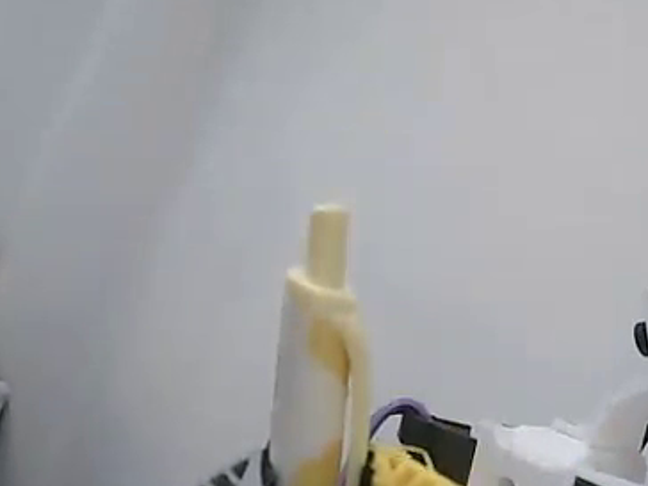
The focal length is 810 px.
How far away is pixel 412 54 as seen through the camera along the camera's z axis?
1.305 m

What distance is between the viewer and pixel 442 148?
119.6 centimetres

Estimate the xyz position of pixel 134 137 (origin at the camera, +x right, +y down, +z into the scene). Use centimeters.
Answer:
(-45.4, -25.2, 193.4)

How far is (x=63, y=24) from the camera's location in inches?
79.08

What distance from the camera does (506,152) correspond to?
3.603ft

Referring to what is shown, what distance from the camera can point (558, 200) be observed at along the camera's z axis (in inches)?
39.71

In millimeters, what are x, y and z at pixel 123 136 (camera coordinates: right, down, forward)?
(-481, -257, 1941)

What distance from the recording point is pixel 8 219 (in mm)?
2073

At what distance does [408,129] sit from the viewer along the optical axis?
1266 millimetres

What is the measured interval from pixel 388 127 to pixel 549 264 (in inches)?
16.30

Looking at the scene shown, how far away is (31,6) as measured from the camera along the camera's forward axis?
197.5cm

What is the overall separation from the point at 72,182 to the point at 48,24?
40.7 centimetres

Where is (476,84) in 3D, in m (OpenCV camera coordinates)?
(0.224, -0.233, 1.176)

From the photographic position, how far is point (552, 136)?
3.414 feet
